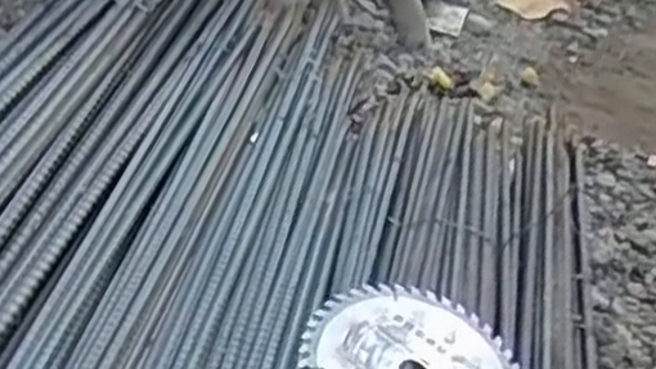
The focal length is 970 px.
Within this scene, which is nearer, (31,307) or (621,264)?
(31,307)

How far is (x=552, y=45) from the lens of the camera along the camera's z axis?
50.10 inches

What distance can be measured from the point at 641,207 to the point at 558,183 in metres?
0.180

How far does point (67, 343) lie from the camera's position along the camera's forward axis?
0.743 m

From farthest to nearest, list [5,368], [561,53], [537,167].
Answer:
[561,53] > [537,167] > [5,368]

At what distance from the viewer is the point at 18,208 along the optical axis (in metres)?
0.818

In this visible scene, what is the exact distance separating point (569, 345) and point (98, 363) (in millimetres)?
389

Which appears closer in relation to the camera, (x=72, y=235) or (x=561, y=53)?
(x=72, y=235)

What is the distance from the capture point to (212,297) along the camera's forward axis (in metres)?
0.818

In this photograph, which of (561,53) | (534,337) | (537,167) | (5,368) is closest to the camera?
(5,368)

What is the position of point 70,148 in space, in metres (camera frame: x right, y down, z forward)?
(-0.239, -0.033, 0.882)

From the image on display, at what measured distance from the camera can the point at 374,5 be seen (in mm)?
1323

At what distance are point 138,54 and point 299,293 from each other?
1.051 ft

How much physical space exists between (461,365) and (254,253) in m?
0.211

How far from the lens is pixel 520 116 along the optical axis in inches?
46.46

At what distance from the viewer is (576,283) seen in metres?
0.888

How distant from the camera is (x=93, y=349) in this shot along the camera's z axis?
74.1cm

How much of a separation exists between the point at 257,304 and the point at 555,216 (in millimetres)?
281

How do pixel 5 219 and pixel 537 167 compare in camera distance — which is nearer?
pixel 5 219

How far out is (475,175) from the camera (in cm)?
94.1

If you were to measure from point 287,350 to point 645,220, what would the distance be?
462 mm

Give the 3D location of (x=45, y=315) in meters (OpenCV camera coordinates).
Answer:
(-0.228, 0.106, 0.768)

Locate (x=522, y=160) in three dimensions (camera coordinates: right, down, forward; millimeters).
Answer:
(198, -25, 1008)
